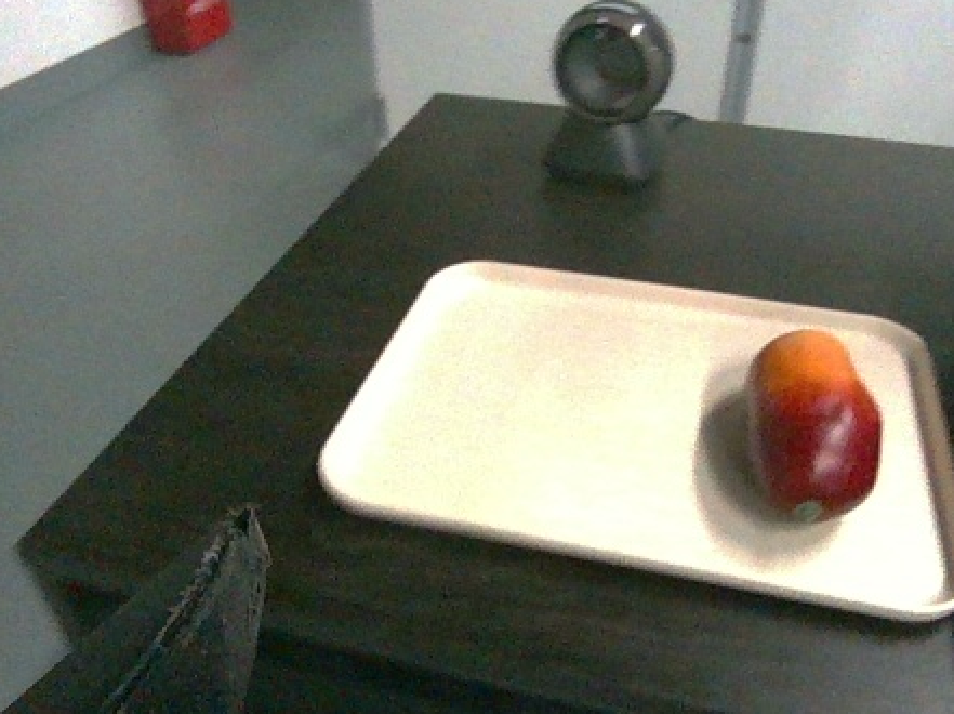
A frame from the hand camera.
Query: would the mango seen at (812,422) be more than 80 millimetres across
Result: no
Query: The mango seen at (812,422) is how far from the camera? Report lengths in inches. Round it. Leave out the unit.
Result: 15
